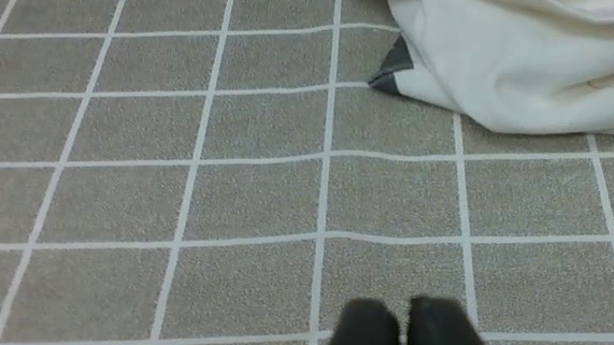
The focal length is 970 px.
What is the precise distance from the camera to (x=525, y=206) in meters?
0.320

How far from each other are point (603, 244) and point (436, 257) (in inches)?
2.12

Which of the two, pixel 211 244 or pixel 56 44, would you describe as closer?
pixel 211 244

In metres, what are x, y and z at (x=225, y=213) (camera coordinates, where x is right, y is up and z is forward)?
(-0.027, -0.014, 0.331)

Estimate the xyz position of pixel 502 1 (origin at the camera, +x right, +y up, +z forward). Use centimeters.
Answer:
(6.9, 6.0, 33.5)

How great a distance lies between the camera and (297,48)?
395 mm

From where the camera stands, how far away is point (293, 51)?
1.293 ft

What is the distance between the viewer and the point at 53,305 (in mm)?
308

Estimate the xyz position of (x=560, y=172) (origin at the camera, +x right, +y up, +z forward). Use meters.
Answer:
(0.088, 0.000, 0.330)

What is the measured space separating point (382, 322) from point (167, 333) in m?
0.198

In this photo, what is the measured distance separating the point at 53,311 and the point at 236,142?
89mm

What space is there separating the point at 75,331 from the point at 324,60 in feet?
0.486

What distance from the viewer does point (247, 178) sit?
1.122 feet

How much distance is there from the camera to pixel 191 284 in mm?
310

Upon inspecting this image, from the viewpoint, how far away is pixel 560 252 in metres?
0.305

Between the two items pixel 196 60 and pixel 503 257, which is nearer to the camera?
pixel 503 257

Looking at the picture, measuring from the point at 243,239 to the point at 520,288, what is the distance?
9.1 cm

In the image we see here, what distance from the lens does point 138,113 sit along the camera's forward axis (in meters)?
0.372

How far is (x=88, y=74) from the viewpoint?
39.3cm

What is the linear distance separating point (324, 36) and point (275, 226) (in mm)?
108
